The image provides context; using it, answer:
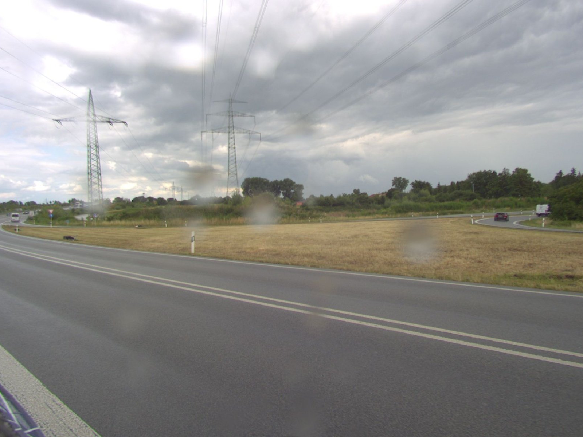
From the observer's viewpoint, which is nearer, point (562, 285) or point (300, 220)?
point (562, 285)

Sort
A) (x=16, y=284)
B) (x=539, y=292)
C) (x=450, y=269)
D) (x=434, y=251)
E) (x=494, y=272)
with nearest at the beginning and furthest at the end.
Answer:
(x=539, y=292), (x=16, y=284), (x=494, y=272), (x=450, y=269), (x=434, y=251)

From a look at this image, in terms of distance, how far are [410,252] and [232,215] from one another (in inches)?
2627

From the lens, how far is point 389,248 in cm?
1639

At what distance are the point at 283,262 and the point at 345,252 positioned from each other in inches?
158

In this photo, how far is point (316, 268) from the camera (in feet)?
36.8

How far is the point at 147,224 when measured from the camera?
77234 millimetres

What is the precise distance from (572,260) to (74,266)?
1637 centimetres

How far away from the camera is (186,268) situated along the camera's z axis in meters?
11.8

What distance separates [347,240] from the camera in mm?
23041

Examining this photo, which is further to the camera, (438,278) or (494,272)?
(494,272)

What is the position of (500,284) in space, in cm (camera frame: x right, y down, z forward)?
(469, 143, 817)

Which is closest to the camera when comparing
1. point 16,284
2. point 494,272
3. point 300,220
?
point 16,284

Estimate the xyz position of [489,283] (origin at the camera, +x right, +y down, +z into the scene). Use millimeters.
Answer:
(4522, 1433, 8337)

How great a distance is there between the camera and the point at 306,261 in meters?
13.8

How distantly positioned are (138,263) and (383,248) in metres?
10.4

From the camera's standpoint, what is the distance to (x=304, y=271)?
10.6 metres

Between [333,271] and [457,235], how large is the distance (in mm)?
18347

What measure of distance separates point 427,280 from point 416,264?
11.9ft

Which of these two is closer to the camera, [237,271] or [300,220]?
[237,271]

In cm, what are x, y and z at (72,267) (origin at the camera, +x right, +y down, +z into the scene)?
(-740, 162, 1229)

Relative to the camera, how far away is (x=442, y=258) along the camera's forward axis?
13.0m

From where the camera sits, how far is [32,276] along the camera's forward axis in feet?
33.5
